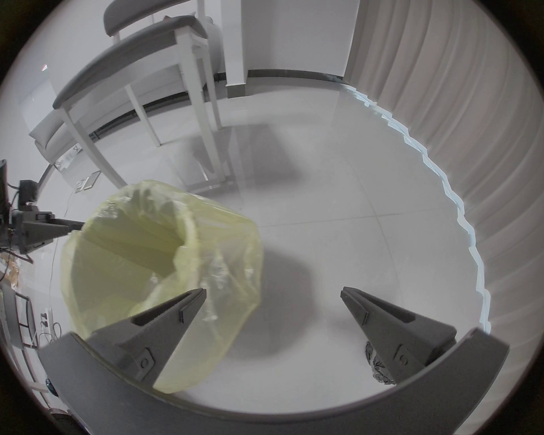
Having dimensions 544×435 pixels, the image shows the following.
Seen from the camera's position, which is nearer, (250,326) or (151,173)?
(250,326)

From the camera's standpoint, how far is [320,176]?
484 millimetres

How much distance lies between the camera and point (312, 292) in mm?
314

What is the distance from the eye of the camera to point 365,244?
370 millimetres

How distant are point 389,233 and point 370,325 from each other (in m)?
0.458

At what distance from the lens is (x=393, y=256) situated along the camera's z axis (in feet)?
1.151

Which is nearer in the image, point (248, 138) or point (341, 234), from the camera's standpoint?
point (341, 234)

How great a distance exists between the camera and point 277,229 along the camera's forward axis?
38.9 centimetres

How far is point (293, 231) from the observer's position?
0.387 m

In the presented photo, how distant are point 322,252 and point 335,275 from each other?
67mm

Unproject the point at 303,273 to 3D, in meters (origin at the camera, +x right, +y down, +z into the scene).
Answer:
(0.075, 0.132, 0.336)

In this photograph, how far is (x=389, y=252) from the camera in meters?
0.358

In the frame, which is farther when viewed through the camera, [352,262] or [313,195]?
[313,195]

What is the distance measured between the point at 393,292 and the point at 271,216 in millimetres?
407

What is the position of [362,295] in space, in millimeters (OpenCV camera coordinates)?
(54, 46, 73)

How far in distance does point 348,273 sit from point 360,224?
0.511 ft

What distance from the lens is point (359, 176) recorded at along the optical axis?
0.496 m

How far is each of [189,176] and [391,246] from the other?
712mm

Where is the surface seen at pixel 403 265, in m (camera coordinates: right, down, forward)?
(0.396, 0.143, 0.336)

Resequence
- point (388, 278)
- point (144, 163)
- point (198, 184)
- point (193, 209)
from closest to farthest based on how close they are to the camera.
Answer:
point (193, 209), point (388, 278), point (198, 184), point (144, 163)

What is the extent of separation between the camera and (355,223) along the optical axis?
15.82 inches

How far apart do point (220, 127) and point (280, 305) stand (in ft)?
2.529

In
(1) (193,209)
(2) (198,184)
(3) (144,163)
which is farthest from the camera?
(3) (144,163)
